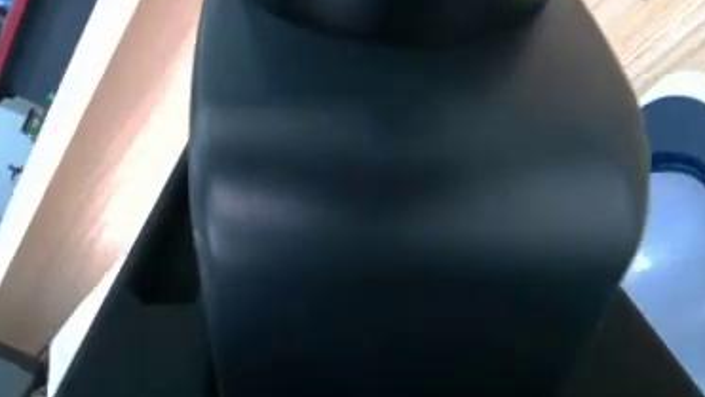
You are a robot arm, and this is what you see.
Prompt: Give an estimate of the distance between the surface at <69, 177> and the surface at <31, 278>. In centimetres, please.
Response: Roughly 14.3 cm

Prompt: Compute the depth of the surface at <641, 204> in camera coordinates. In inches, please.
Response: Roughly 2.2 in

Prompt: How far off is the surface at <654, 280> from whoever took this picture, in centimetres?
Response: Roughly 15.2 cm

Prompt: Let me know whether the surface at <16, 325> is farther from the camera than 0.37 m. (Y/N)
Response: Y

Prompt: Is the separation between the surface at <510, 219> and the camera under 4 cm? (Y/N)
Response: N

